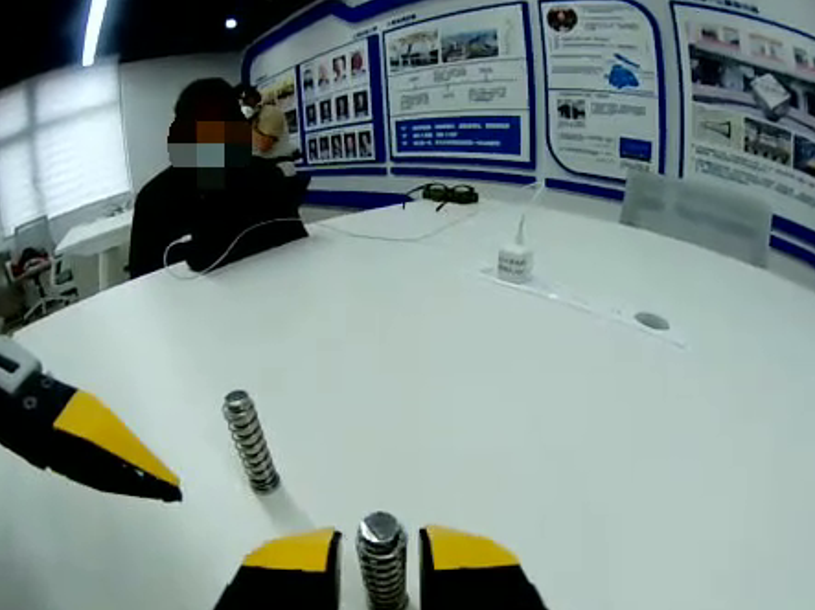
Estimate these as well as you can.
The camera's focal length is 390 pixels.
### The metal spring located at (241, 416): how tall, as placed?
6 cm

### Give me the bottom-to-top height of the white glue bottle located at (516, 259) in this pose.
4 cm

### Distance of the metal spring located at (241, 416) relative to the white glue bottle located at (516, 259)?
35 cm

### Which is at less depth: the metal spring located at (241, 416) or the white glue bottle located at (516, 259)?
the metal spring

